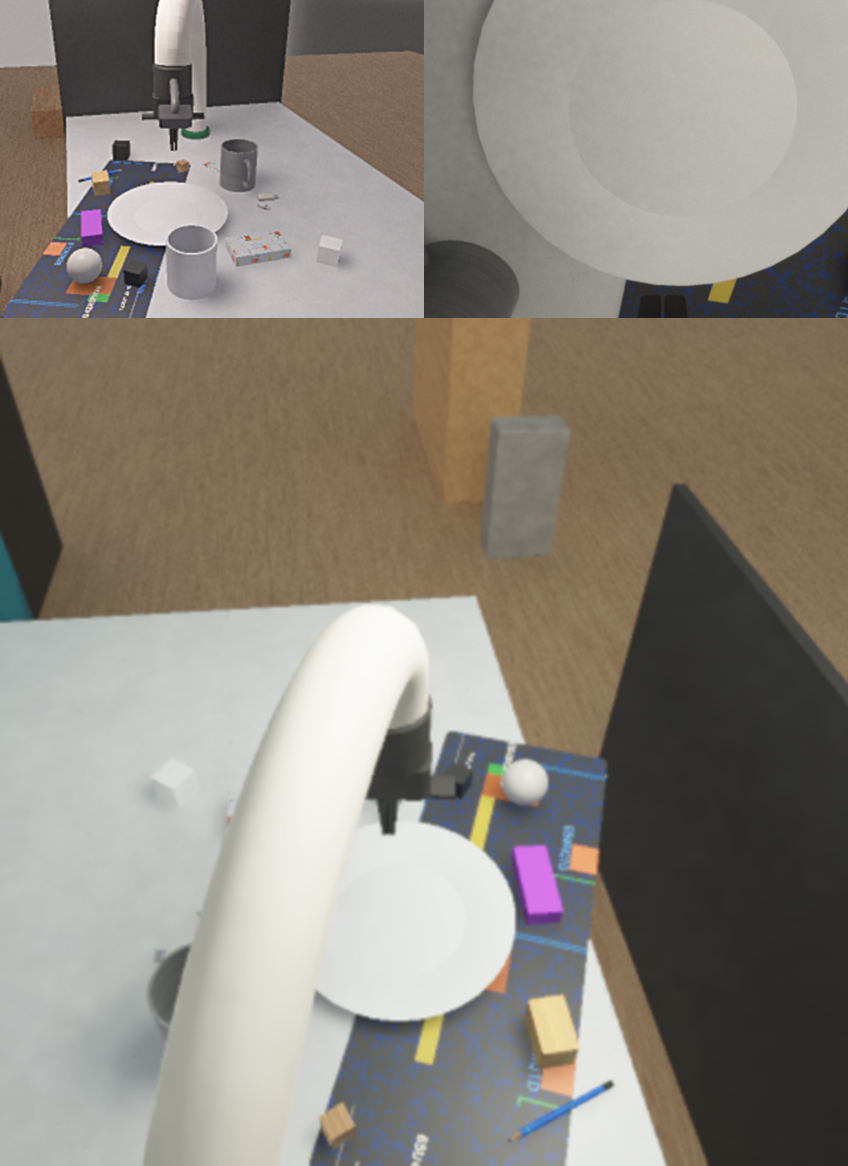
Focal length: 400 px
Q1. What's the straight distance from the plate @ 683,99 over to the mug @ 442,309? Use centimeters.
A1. 19.8 centimetres.

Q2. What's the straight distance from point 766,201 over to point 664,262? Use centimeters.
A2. 8.5 centimetres.

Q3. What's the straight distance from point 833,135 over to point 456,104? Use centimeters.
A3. 23.9 centimetres.

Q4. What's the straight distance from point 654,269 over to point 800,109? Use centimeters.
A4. 15.1 centimetres.

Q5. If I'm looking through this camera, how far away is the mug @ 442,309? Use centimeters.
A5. 26.0 centimetres.

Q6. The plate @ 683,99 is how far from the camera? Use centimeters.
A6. 24.8 centimetres.

